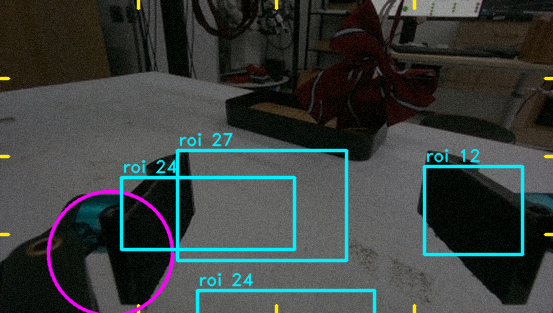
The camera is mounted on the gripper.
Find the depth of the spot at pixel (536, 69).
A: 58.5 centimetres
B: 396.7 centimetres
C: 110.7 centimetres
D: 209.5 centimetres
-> C
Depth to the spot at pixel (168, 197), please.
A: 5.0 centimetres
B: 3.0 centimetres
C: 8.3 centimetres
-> C
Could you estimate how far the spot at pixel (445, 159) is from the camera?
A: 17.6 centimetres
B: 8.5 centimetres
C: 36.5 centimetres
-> B
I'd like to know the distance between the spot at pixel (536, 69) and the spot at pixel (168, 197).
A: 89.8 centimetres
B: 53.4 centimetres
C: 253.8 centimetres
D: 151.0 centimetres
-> D
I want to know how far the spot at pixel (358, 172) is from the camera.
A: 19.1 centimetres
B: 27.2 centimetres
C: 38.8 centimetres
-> B
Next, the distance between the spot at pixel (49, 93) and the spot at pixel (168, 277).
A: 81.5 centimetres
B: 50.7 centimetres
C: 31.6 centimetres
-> B
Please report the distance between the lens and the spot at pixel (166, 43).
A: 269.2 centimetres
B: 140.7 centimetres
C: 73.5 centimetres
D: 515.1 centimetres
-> B
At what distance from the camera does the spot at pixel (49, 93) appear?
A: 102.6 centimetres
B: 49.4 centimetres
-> B
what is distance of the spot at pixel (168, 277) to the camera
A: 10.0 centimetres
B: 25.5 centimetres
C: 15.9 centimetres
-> C
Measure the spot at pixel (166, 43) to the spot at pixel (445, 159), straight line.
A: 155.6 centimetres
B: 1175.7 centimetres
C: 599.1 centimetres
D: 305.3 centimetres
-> A
